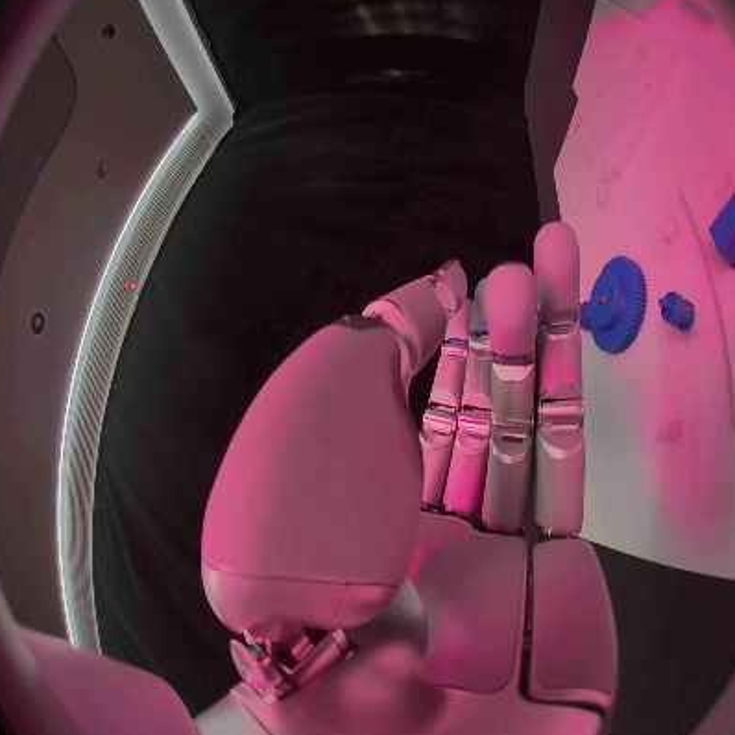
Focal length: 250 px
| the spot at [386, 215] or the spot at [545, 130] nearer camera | The spot at [545, 130]. |
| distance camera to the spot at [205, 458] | 74 cm. |
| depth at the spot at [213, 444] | 74 cm. |
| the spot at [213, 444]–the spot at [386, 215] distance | 83 cm. |
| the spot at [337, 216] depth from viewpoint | 82 cm. |
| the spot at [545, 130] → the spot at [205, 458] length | 110 cm. |
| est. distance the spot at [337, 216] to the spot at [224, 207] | 64 cm. |
